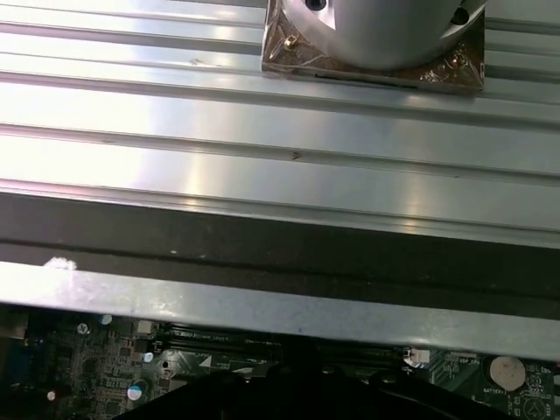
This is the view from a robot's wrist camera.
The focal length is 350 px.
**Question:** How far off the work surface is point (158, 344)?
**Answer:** 0.026 meters

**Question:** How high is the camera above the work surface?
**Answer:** 0.230 meters

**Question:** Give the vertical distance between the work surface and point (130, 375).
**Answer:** 0.019 meters

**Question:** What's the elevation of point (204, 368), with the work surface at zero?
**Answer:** 0.019 meters

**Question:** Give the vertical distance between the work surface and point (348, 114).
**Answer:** 0.000 meters

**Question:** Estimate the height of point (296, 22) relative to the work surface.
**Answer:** 0.017 meters

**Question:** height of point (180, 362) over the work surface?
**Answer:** 0.020 meters

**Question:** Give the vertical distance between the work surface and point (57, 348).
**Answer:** 0.018 meters

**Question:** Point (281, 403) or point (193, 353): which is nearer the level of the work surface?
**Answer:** point (193, 353)

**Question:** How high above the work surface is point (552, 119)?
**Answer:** 0.000 meters

